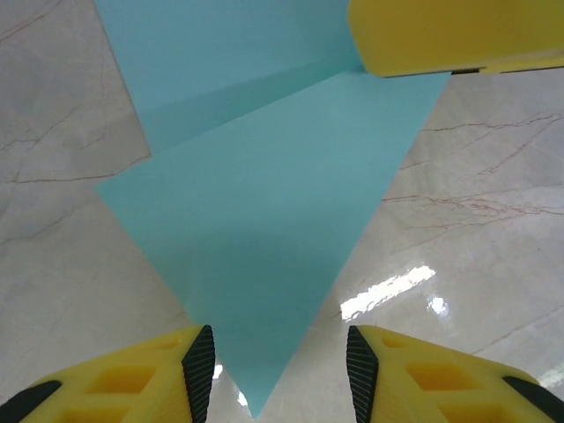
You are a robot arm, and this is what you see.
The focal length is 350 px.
Prompt: Estimate depth: the light cyan paper plane near [256, 221]. Tell me briefly.
Response: Close to 11.5cm.

Prompt: what is distance of the spot at pixel [393, 159] to the camera
Tell me briefly.
Response: Maybe 12.1cm.

Prompt: What's the distance from my viewpoint to the spot at pixel [333, 260]? Answer in a sentence.
Response: It's 12.0cm away.

Prompt: I'm wondering how far the light cyan paper plane near [256, 221] is from the spot at pixel [458, 345]. Tell me briefly.
Response: Close to 9.0cm.

Prompt: Would you say the spot at pixel [458, 345] or the spot at pixel [87, 122] is farther from the camera? Answer in a sentence.
Response: The spot at pixel [458, 345] is further away.

